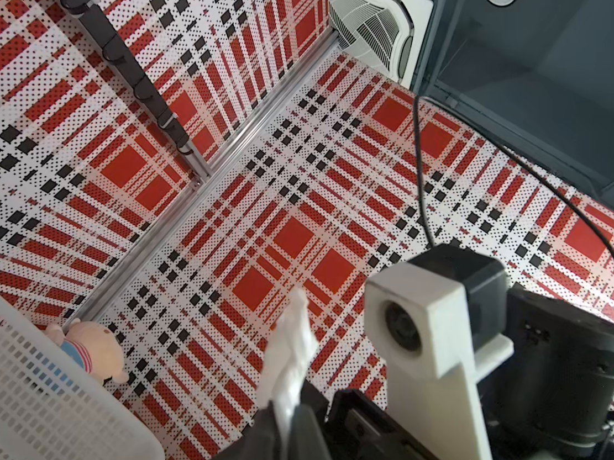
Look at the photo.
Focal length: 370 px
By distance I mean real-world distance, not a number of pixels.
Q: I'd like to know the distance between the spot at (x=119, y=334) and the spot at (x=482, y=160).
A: Best guess: 89.6 cm.
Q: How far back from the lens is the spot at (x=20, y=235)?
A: Estimated at 59.8 cm.
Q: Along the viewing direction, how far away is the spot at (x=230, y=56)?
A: Approximately 72.8 cm.
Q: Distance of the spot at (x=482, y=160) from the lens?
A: Somewhere near 86.7 cm.
